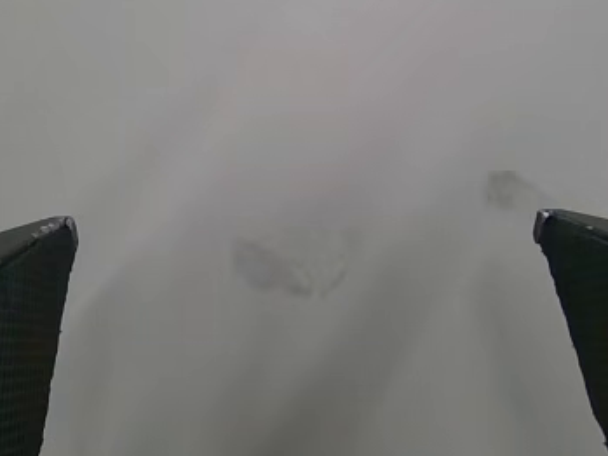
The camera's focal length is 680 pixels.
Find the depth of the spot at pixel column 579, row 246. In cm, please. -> approximately 9.4 cm
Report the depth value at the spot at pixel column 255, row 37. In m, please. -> approximately 0.158 m
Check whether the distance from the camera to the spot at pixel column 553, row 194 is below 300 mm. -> yes
